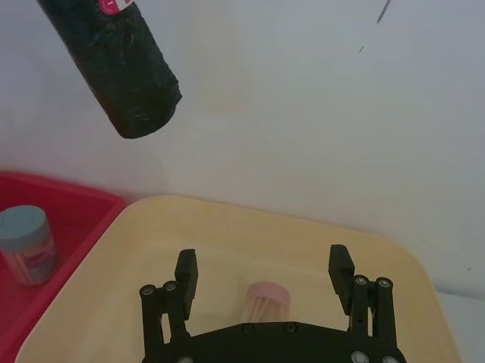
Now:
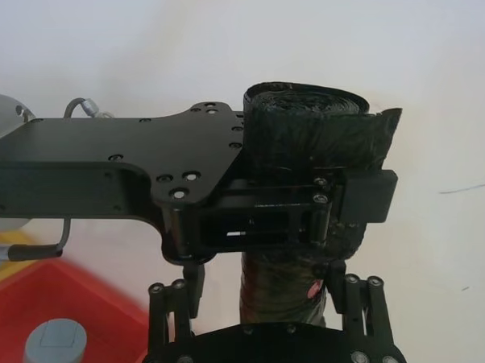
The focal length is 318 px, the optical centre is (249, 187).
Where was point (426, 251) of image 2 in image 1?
[315, 22]
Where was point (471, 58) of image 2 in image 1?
out of view
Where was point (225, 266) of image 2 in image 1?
hidden
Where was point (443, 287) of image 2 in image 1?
[342, 55]
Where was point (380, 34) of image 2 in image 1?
out of view
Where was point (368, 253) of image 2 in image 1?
[265, 48]
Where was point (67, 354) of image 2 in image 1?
[29, 227]
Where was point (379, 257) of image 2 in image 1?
[276, 48]
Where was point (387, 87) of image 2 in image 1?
out of view
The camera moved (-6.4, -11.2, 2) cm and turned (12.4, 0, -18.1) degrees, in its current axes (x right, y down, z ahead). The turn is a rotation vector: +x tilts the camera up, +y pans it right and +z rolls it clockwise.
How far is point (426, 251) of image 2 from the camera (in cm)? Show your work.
In image 1: (315, 22)
Lens distortion: small
Without the rotation = (315, 22) rotated by (-12.4, 0, 18.1) degrees = (344, 126)
Parallax in y = 126 - 251 = -125 px
Pixels from centre = 126 - 187 = -61 px
Depth = (focal length · move down - pixels from centre · move ahead) / parallax = (318 · (-11.2) - (-61) · 2) / (-125) = (-3561.6 - (-122)) / (-125) = -3439.6 / (-125) = 27.5 cm
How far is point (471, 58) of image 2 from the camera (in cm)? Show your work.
In image 1: out of view, so can't triangulate
Estimated depth ≈ 21.9 cm
